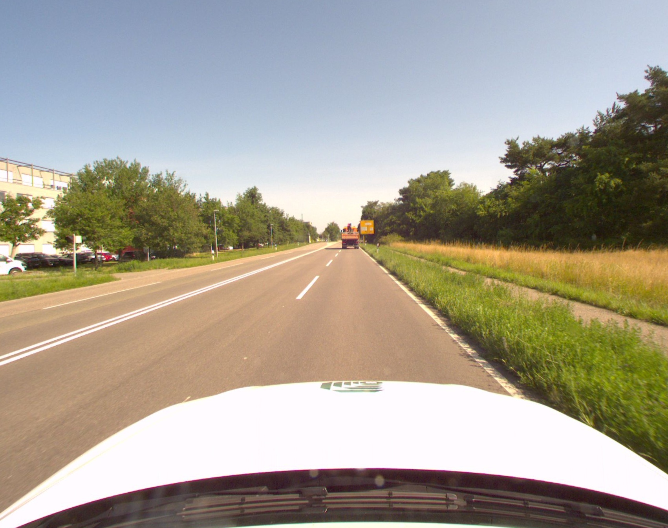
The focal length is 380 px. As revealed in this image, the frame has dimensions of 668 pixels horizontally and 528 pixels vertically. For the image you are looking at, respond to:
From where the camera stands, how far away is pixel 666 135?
108 ft

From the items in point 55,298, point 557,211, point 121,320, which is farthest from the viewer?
point 557,211

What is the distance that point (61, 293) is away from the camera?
46.3ft

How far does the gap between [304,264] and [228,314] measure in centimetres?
1494

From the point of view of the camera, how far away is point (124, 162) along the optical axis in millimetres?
44487

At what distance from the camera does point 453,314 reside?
6.96m

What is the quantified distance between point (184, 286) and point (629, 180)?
38211 millimetres

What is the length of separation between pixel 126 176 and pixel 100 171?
106 inches

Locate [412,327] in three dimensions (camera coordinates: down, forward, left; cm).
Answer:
(104, 648, -133)

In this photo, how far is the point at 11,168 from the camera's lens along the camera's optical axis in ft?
167

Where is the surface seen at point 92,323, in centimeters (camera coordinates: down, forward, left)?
(108, 745, 455)

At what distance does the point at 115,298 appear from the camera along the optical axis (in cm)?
1122

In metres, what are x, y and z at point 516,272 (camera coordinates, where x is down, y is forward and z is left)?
(0.29, 13.19, -6.42)

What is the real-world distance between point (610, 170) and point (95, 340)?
41.2 meters

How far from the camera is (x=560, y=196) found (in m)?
38.8

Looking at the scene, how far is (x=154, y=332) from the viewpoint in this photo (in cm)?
651

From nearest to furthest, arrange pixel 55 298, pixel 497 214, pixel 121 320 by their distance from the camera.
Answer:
1. pixel 121 320
2. pixel 55 298
3. pixel 497 214

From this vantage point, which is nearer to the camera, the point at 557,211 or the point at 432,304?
the point at 432,304

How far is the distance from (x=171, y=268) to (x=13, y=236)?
15.0 metres

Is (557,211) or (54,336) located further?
(557,211)

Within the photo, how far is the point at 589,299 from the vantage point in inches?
349

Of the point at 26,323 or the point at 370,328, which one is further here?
the point at 26,323

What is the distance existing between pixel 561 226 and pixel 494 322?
38.5m
